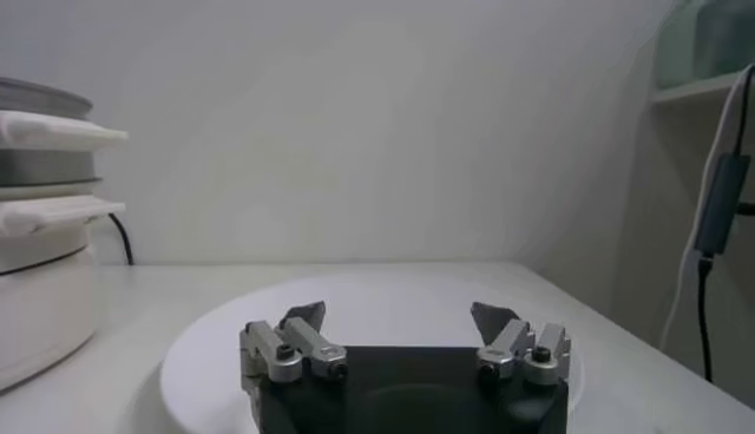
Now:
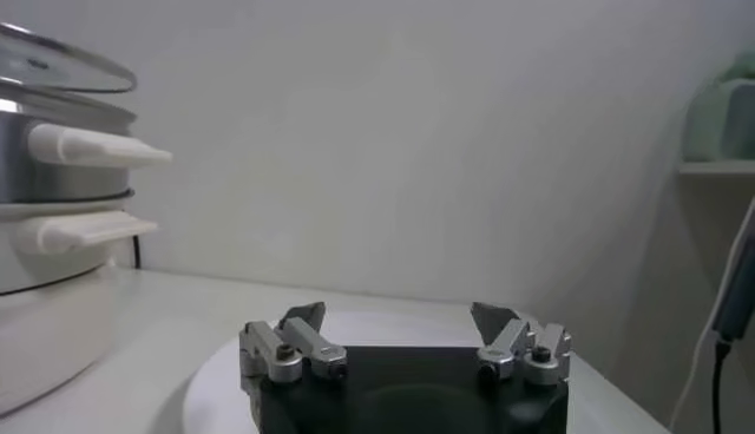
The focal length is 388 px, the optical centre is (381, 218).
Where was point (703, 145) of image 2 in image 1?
[675, 71]
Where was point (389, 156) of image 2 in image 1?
[361, 122]
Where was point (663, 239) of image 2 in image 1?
[645, 172]
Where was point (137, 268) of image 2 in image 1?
[130, 264]
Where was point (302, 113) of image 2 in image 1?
[269, 90]
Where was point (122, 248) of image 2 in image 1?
[110, 244]
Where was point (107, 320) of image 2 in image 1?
[93, 303]
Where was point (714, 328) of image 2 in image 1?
[695, 248]
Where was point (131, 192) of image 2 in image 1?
[99, 178]
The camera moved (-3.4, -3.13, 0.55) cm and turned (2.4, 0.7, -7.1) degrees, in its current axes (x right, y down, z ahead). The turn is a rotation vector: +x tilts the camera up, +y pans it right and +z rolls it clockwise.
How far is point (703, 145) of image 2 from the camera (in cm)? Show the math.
Match in image 1: (675, 71)
Lens distortion: small
Corrected for the turn = (675, 71) rotated by (-2.4, -0.7, 7.1) degrees = (678, 127)
Disparity in x = 678 - 703 = -25 px
Pixels from centre = 678 - 381 = 297 px
Depth = (focal length * move right - pixels from centre * move ahead) / disparity = (388 * (-3.4) - 297 * 0.55) / (-25) = (-1319.2 - 163.35) / (-25) = -1482.55 / (-25) = 59.3 cm
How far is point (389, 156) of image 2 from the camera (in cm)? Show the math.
Match in image 1: (361, 122)
Lens distortion: small
Corrected for the turn = (361, 122) rotated by (-2.4, -0.7, 7.1) degrees = (367, 137)
Disparity in x = 367 - 389 = -22 px
Pixels from centre = 367 - 381 = -14 px
Depth = (focal length * move right - pixels from centre * move ahead) / disparity = (388 * (-3.4) - (-14) * 0.55) / (-22) = (-1319.2 - (-7.7)) / (-22) = -1311.5 / (-22) = 59.6 cm
